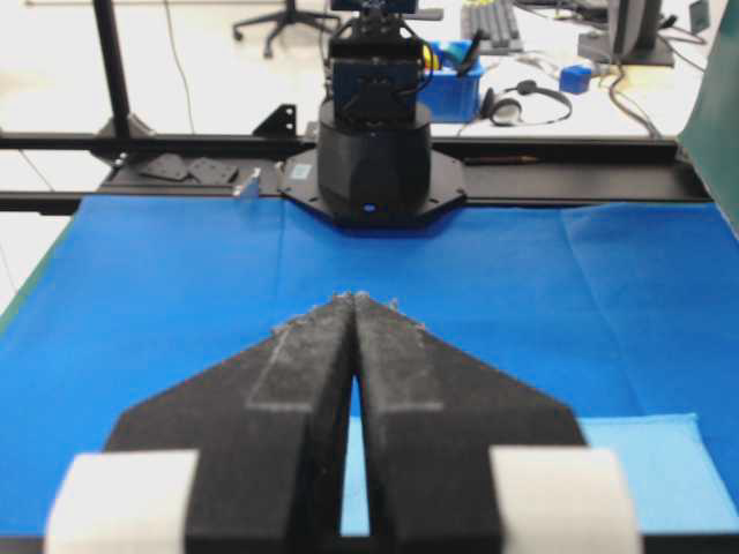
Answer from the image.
Given the spot at pixel (50, 369) and the spot at pixel (379, 234), the farther one from the lens is the spot at pixel (379, 234).
The distance from the spot at pixel (208, 142) to the spot at pixel (111, 133) is 136 millimetres.
The spot at pixel (566, 373) appears at a camera distance of 591 millimetres.
Ranking the spot at pixel (694, 492) and the spot at pixel (366, 79) by depth, the farther comes out as the spot at pixel (366, 79).
The spot at pixel (111, 133) is at a depth of 954 millimetres.
As the crow flies, the spot at pixel (379, 234) to the spot at pixel (50, 369) is 341 millimetres.
Along the camera's viewing axis, the spot at pixel (208, 142) is 922 millimetres out.
